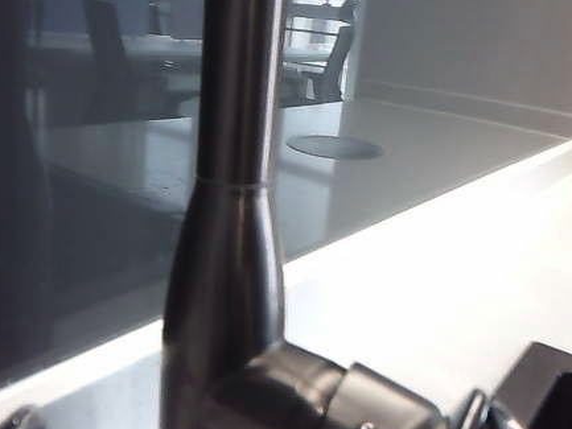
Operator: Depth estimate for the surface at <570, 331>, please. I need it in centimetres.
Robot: 42.0 cm.
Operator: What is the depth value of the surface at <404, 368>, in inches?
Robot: 14.2 in.
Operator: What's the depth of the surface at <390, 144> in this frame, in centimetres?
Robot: 46.3 cm.
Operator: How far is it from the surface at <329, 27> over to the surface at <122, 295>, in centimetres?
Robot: 20.0 cm.
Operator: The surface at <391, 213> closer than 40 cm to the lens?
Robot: No.
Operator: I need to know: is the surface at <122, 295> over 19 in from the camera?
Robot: No.
